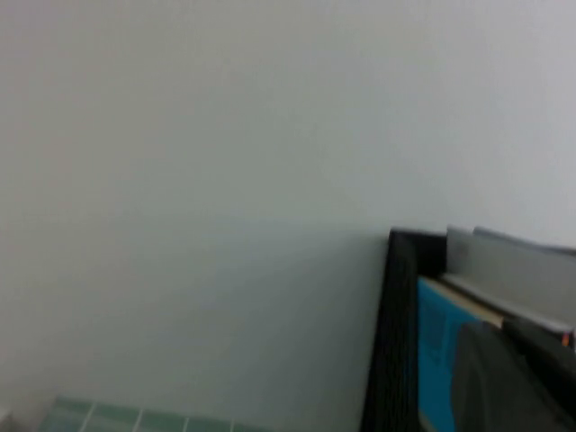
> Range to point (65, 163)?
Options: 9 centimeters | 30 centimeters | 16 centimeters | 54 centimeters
54 centimeters
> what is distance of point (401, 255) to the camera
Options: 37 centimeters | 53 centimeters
53 centimeters
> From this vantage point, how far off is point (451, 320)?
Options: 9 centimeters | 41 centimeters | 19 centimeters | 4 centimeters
41 centimeters
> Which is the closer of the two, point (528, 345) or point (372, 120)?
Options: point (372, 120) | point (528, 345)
point (528, 345)
